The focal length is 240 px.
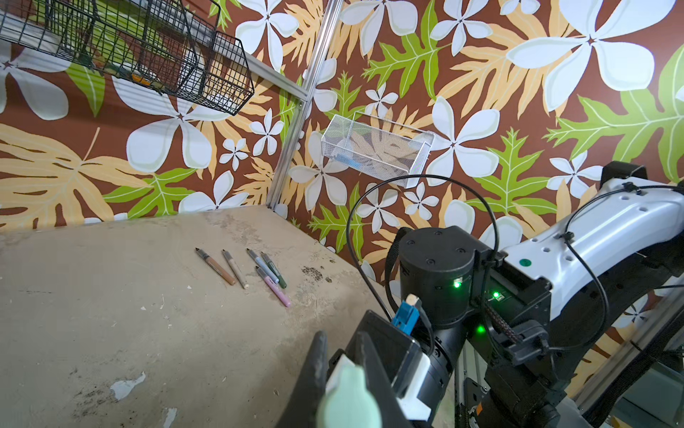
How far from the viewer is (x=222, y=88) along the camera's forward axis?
57.3cm

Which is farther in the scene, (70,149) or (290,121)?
(290,121)

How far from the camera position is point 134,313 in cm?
33.9

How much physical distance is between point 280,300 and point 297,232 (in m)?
0.314

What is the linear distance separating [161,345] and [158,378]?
44 millimetres

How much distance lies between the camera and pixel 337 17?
0.764 meters

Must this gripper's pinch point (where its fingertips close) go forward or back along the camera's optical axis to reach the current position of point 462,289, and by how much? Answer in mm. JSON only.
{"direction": "forward", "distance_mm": 83}

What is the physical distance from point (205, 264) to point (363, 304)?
1.187 ft

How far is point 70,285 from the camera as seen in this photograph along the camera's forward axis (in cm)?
33.6

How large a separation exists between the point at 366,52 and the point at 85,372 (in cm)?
85.4

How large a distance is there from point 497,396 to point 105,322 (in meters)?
0.564

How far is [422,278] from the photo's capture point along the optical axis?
0.583ft

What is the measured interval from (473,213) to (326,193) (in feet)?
1.501

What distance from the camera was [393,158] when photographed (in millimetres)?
718

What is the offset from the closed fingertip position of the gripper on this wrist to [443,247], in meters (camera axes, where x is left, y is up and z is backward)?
(-0.083, 0.024, -0.098)

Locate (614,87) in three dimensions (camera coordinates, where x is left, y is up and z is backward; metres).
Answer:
(-0.571, 0.242, -0.499)

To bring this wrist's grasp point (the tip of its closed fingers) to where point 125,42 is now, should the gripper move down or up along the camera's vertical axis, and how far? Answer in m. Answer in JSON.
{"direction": "up", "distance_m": 0.317}

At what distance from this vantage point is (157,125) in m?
0.504

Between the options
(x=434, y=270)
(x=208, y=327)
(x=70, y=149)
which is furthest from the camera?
(x=70, y=149)

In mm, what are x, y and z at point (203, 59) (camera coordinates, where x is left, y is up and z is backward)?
(291, 303, -509)

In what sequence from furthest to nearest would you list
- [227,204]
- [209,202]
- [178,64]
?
[227,204] → [209,202] → [178,64]

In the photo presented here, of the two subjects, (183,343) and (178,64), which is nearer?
(183,343)

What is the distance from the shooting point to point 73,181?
432 millimetres

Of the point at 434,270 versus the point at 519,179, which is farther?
the point at 519,179

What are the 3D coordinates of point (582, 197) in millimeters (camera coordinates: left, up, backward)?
(-543, 30, -537)

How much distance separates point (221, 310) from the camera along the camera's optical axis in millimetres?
402

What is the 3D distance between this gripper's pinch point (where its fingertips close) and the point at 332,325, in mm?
416
